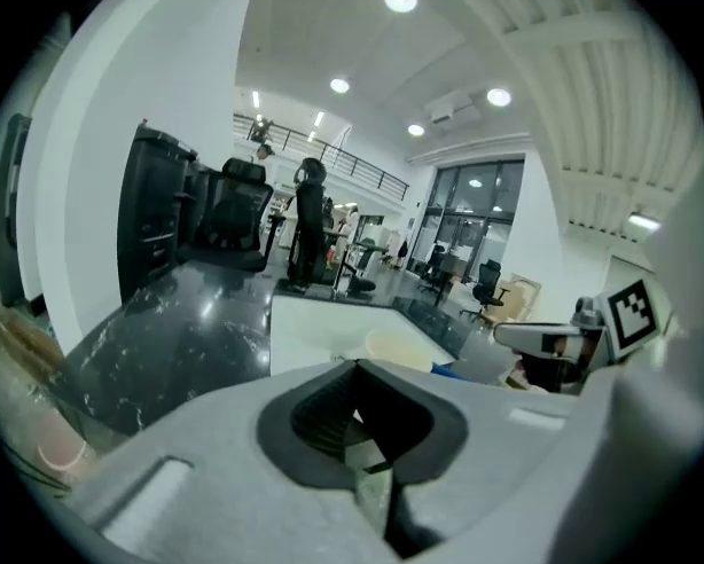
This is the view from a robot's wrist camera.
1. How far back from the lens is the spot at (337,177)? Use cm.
530 centimetres
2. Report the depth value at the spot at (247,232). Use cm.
118 centimetres
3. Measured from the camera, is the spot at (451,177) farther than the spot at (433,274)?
Yes
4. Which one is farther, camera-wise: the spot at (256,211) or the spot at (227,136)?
The spot at (227,136)
